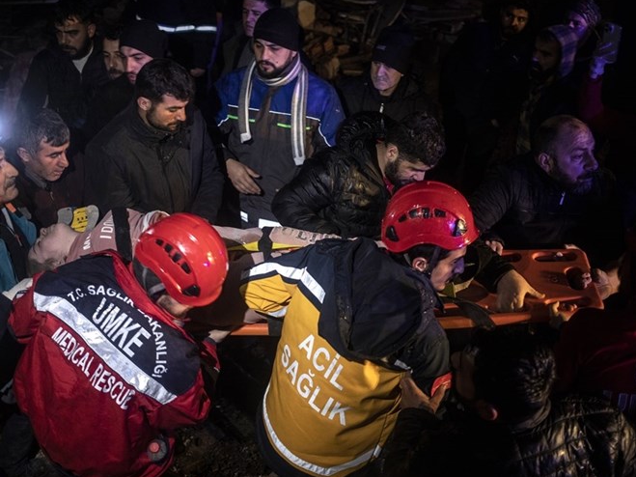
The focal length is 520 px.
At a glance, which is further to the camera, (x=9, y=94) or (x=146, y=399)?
(x=9, y=94)

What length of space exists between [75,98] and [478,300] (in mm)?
4521

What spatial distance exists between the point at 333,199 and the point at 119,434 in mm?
2183

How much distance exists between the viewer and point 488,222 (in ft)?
13.9

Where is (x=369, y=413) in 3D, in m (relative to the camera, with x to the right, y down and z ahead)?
(0.25, 0.86, 2.55)

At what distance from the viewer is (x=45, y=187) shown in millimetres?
4360

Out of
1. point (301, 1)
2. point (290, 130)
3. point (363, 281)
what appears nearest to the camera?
point (363, 281)

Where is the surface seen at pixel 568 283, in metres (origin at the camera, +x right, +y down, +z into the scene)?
(1.86, 0.33, 3.84)

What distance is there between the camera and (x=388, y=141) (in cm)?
371

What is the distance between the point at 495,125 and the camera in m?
6.60

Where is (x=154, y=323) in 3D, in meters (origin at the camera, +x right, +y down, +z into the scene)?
(-0.76, 0.40, 2.44)

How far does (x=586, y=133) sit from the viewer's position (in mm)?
4075

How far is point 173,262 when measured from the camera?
7.92ft

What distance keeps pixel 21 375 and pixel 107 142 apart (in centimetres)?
199

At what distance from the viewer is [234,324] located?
3.14 metres

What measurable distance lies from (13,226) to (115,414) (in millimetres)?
2107

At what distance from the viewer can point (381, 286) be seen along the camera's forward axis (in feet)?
7.34

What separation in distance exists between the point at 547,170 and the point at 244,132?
2.63 m

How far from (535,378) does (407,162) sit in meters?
1.92

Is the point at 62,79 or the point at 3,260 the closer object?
the point at 3,260

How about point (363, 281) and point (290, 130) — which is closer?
point (363, 281)

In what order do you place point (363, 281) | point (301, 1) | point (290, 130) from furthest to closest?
point (301, 1) > point (290, 130) > point (363, 281)

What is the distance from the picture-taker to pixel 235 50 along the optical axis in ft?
20.6
